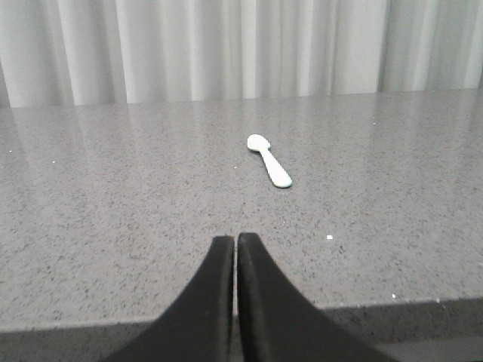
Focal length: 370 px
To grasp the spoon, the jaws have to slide right.
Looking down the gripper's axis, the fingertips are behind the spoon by 40.9cm.
